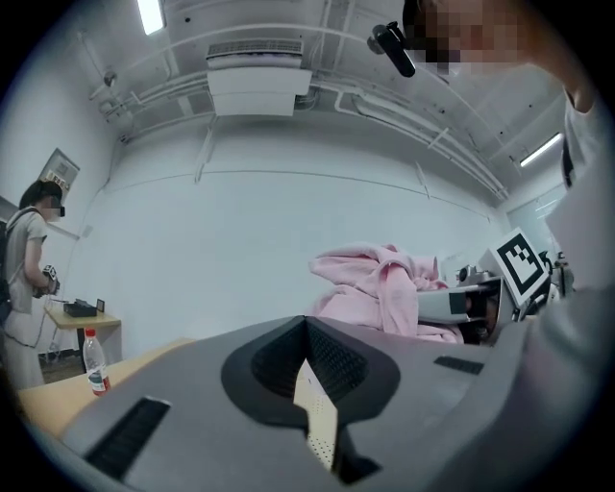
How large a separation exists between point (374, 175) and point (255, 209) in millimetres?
1326

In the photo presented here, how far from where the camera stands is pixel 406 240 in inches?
51.41

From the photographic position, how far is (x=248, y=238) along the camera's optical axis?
1070 mm

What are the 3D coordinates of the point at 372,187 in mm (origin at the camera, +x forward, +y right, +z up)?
(1403, 690, 611)

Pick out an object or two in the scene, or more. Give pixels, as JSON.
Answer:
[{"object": "pink cloth", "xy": [380, 289]}]

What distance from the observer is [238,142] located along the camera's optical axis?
1326mm

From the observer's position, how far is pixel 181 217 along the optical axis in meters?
1.018

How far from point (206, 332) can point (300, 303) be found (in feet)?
2.444

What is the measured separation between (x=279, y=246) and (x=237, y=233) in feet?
1.131

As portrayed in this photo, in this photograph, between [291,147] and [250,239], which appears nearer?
[250,239]

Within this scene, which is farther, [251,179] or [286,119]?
[286,119]

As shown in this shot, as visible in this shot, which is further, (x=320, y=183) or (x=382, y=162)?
(x=382, y=162)

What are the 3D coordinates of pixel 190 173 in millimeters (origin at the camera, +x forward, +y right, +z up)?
(1132, -1160, 720)

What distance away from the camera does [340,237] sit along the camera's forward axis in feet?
3.909

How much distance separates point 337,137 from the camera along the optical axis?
1.558 metres

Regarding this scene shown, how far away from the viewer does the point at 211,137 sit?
1.258 metres

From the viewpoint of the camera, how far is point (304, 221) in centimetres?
117.8

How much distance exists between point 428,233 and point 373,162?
1061 mm
